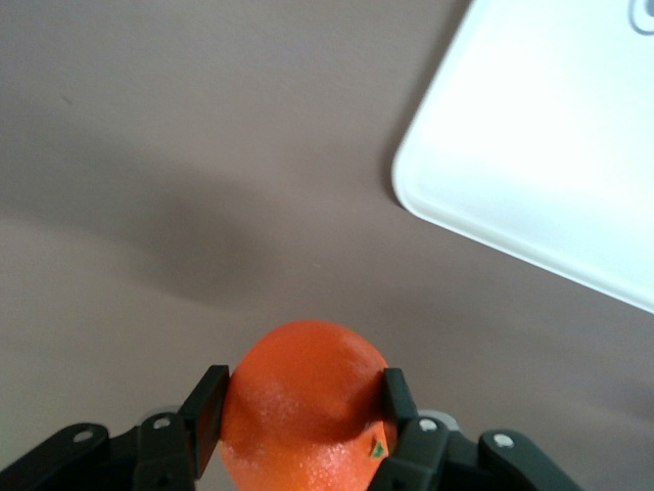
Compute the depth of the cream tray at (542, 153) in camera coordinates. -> approximately 10.4 inches
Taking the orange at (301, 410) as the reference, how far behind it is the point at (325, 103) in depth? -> approximately 4.7 inches
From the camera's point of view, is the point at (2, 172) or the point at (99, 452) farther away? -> the point at (2, 172)
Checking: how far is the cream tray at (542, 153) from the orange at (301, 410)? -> approximately 9.3 inches
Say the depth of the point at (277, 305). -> approximately 12.1 inches
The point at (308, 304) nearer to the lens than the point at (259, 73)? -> no
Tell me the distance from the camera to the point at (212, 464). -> approximately 14.8 inches
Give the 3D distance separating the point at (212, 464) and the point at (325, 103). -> approximately 13.4 inches
